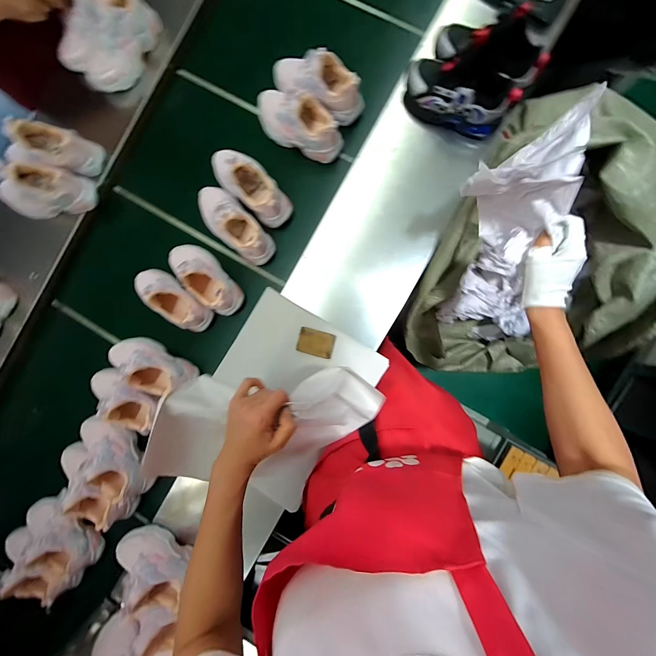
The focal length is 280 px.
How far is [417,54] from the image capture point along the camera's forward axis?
0.573 meters

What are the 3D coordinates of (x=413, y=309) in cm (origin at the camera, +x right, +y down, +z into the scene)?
(19.0, -4.1, 62.5)

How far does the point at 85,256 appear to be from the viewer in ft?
2.644

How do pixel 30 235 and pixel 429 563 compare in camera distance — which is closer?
pixel 429 563

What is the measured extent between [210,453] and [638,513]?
0.465 m

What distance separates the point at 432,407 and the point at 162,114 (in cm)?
88.5

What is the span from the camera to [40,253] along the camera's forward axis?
26.59 inches

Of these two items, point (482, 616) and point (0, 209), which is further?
point (0, 209)

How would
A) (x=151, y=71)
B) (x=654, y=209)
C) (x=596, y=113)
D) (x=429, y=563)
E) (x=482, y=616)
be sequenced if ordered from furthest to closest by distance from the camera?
(x=151, y=71), (x=596, y=113), (x=654, y=209), (x=429, y=563), (x=482, y=616)

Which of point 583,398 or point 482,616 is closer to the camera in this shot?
point 482,616

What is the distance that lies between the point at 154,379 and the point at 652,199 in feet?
3.189

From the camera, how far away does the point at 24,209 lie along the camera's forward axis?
2.058ft

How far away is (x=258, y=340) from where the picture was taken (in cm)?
59.4

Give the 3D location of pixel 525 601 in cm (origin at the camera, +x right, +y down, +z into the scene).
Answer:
(11.8, 16.3, 16.8)

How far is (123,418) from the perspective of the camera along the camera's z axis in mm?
588

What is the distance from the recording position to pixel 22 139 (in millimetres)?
556

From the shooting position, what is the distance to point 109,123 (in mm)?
843

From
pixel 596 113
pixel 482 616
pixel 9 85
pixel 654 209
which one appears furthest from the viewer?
pixel 9 85

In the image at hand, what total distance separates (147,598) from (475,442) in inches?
26.02

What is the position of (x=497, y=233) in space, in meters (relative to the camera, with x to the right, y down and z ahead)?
(0.274, -0.152, 0.454)

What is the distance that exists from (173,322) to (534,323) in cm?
65.8

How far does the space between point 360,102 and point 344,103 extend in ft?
0.164

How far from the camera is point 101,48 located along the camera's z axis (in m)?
0.577
